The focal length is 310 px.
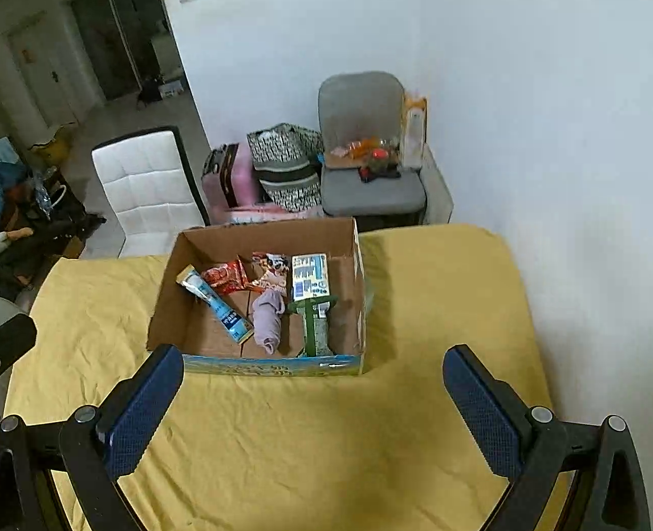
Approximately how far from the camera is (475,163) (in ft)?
2.327

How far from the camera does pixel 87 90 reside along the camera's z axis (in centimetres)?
286.6

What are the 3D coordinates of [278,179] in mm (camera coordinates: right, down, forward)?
(-186, -333, 1181)

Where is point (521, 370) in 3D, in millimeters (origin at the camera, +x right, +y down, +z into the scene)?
(317, 172, 416)

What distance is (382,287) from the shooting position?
0.563 metres

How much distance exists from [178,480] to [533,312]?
68.5 centimetres

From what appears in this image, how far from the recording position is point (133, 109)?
297.8 cm

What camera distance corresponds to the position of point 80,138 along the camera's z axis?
8.997 ft

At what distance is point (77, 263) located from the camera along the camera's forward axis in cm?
65.7

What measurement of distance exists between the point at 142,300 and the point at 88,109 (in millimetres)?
4493

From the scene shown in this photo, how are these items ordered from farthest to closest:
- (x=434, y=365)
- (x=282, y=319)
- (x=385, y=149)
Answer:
1. (x=385, y=149)
2. (x=282, y=319)
3. (x=434, y=365)

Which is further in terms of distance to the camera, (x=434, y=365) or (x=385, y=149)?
(x=385, y=149)

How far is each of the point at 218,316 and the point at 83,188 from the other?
2.617 meters

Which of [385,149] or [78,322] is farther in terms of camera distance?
[385,149]

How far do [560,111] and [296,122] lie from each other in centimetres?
115.8

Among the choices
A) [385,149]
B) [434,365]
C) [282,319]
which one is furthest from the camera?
[385,149]

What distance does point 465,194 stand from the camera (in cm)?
80.8

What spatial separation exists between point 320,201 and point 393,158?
13.92 inches

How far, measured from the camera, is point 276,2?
85.0cm

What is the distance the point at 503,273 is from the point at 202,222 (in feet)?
3.235

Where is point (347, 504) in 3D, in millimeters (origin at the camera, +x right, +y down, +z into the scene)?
(35, 352, 363)

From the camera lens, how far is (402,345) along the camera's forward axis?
0.493 metres

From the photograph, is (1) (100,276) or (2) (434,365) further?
(1) (100,276)
